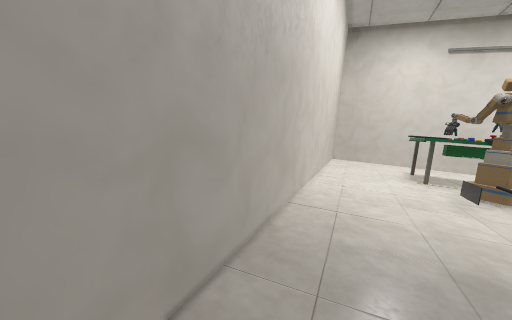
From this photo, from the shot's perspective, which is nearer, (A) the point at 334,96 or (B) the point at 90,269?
(B) the point at 90,269

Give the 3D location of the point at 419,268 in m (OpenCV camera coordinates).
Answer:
(0.872, 0.578, 1.250)

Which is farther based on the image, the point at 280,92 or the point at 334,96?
the point at 334,96

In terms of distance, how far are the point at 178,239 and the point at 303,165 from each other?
214.3 cm

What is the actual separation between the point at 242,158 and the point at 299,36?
1301 mm

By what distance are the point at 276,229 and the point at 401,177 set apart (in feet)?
12.30

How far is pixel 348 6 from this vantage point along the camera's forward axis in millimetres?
5335

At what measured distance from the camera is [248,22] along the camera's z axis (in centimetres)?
107.7

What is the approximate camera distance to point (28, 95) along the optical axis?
15.47 inches

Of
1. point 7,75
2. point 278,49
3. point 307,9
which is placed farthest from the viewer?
point 307,9

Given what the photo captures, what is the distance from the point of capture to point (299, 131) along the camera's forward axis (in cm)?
234.5

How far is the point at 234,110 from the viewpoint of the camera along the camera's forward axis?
1.06 metres

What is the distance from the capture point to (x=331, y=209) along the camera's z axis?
6.989ft

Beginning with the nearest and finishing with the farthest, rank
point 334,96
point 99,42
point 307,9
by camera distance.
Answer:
1. point 99,42
2. point 307,9
3. point 334,96

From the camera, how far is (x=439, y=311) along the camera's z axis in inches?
37.02

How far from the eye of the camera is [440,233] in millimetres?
1764

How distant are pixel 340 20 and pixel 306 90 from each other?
3.02m

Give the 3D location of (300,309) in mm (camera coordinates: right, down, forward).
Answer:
(169, 569, 892)

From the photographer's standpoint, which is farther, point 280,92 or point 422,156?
point 422,156

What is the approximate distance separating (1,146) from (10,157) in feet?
0.07

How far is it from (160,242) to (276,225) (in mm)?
1064

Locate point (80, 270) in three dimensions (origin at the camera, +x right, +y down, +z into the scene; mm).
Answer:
(-380, 240, 508)

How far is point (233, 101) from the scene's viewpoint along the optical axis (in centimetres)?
103.8
